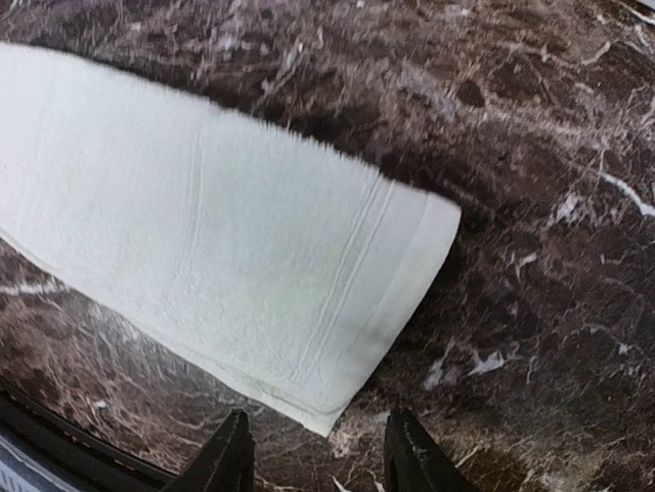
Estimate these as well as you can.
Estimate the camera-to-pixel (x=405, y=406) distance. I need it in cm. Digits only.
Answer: 15.5
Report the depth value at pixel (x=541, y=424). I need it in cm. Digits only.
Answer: 14.9
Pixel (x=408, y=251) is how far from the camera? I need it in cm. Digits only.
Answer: 15.5
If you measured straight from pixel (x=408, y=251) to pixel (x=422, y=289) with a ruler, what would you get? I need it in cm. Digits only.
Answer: 1.8
